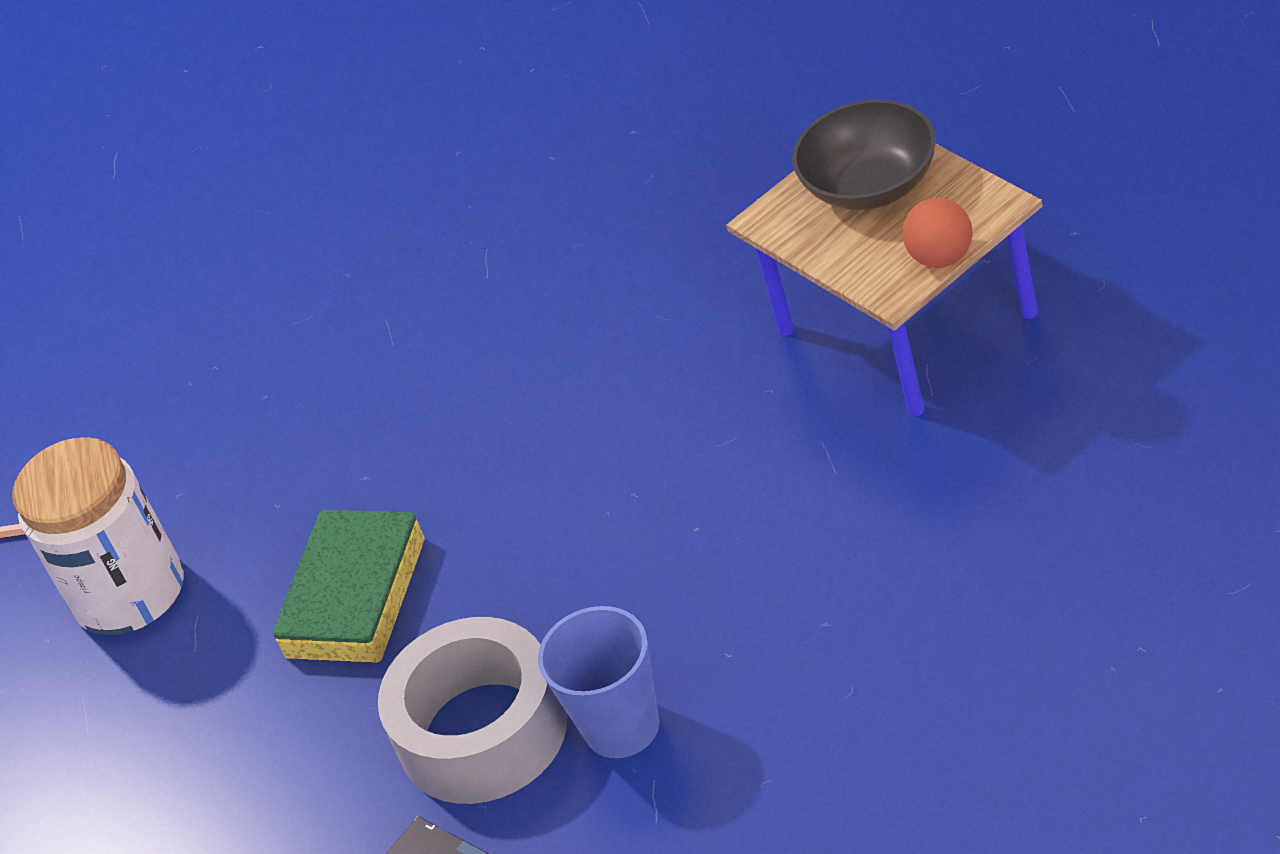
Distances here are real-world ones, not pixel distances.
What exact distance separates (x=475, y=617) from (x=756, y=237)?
0.32 m

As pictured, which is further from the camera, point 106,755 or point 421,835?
point 106,755

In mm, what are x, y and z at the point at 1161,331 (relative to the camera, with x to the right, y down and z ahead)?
(349, -64, 1918)

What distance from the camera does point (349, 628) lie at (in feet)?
6.13

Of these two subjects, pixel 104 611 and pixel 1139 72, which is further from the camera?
pixel 1139 72

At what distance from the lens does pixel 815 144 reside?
1.94m

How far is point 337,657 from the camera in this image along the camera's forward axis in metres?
1.88

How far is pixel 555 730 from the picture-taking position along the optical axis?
5.859 ft

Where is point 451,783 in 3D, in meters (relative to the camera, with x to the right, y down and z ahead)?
(-0.116, 0.220, 1.768)

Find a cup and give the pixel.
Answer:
(603, 678)

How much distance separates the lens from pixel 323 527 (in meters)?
1.94

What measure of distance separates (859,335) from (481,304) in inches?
11.44

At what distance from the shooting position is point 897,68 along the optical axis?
2.16 meters

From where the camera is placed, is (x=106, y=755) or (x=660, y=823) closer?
(x=660, y=823)

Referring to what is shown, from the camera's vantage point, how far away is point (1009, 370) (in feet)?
6.32

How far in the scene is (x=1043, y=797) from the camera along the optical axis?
1.69m

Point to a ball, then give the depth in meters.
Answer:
[937, 232], 1.823 meters

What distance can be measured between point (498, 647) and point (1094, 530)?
1.261 ft

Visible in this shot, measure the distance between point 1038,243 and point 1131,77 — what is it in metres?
0.18
